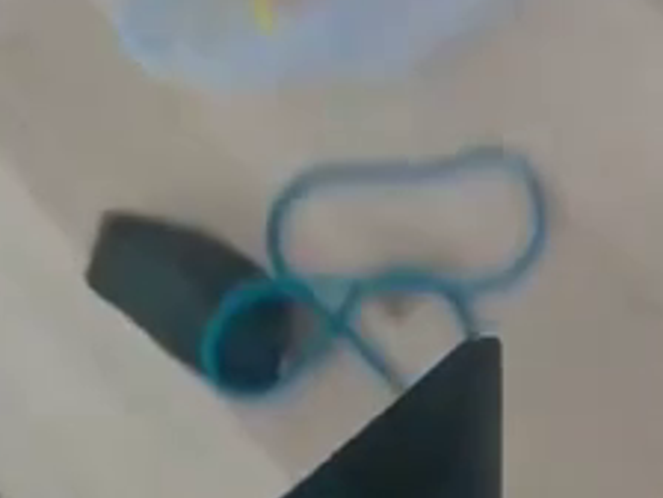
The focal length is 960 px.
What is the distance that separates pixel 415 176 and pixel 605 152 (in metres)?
0.04

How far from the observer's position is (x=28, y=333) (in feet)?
0.87

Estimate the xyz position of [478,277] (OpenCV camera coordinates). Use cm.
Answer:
(3.5, 0.7, 22.2)

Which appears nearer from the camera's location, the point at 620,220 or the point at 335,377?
the point at 620,220

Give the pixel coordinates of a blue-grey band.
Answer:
(401, 238)

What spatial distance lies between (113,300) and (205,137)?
0.147ft

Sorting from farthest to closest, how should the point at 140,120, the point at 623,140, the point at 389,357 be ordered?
the point at 140,120 → the point at 389,357 → the point at 623,140

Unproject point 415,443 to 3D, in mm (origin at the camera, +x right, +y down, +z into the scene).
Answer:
(7, 15, 76)

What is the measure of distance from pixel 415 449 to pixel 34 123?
21.0 centimetres

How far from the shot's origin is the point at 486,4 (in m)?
0.22

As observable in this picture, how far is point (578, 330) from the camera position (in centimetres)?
21.4

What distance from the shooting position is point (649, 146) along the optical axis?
0.681ft

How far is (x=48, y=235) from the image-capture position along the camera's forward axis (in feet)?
0.86

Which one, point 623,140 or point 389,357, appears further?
point 389,357

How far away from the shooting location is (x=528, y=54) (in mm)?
217

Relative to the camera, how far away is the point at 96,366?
257mm

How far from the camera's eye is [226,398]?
9.63 inches

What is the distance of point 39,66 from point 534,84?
0.421ft
